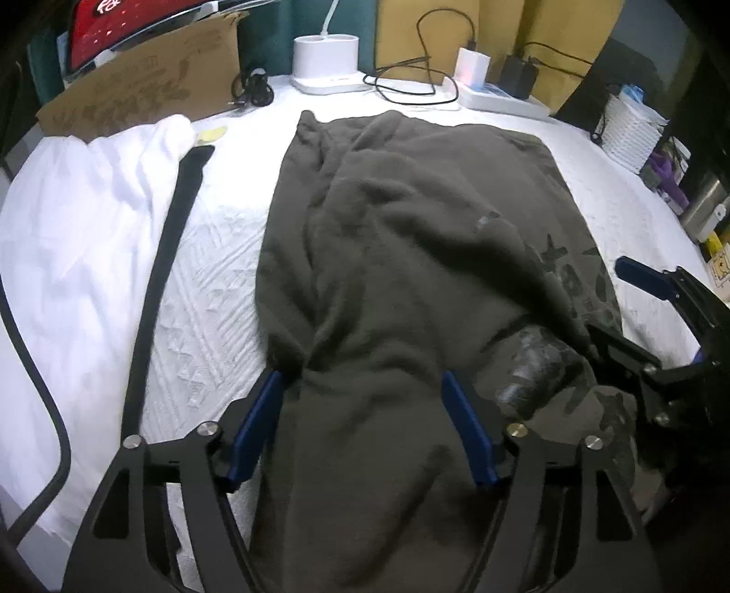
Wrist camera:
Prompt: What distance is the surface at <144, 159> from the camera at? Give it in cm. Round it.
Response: Around 15 centimeters.

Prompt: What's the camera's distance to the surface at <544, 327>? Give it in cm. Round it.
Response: Around 12 centimeters.

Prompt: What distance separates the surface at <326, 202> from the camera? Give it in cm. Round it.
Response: Around 15 centimeters.

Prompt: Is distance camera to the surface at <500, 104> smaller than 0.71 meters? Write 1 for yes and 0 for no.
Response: 1

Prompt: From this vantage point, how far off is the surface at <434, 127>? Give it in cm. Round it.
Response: Around 21 centimeters.

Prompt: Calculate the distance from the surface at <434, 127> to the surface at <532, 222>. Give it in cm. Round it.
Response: Around 12 centimeters.

